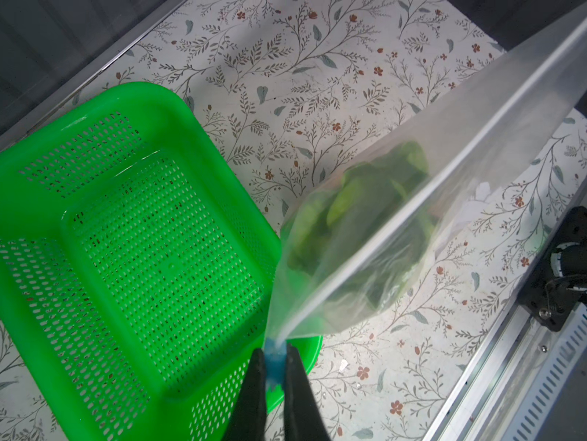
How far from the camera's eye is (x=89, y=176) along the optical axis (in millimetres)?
319

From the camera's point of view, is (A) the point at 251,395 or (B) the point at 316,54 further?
(B) the point at 316,54

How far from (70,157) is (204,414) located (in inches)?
13.12

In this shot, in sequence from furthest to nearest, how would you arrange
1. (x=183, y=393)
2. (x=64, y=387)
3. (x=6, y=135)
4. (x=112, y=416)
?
(x=6, y=135), (x=183, y=393), (x=112, y=416), (x=64, y=387)

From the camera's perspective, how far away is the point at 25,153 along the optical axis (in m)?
0.249

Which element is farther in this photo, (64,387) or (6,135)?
(6,135)

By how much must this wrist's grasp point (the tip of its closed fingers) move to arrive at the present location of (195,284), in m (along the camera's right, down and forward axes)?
(-0.131, 0.033, 0.245)

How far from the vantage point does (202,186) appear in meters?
0.362

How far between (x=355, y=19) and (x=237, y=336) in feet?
1.769

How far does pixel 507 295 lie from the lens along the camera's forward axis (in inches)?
16.48

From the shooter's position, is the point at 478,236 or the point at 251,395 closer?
the point at 251,395

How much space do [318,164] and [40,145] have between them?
356mm

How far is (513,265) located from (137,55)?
68.6 cm

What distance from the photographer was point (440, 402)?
14.76 inches

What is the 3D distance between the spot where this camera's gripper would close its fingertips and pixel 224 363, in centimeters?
28.5

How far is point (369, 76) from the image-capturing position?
444 mm

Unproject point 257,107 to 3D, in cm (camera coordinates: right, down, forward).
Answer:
(-6.0, -17.3, 40.2)

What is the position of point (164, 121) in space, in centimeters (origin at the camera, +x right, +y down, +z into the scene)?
(-17.0, -12.1, 31.1)

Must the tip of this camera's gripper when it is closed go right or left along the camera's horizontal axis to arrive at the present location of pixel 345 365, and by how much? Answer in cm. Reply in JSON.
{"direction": "right", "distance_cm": 8.2}

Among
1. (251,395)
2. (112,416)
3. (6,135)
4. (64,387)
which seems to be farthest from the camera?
(6,135)

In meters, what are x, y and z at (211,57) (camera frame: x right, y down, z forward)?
(-0.138, -0.255, 0.404)

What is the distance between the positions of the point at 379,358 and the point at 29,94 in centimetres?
64.8

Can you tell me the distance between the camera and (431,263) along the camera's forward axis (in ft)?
1.331

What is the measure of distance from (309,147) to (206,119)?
0.171 m

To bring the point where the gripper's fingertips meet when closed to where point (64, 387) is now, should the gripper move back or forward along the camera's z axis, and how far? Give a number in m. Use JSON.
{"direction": "forward", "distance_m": 0.129}

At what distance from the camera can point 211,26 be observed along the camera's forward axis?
0.412 meters

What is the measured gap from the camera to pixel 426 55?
468 millimetres
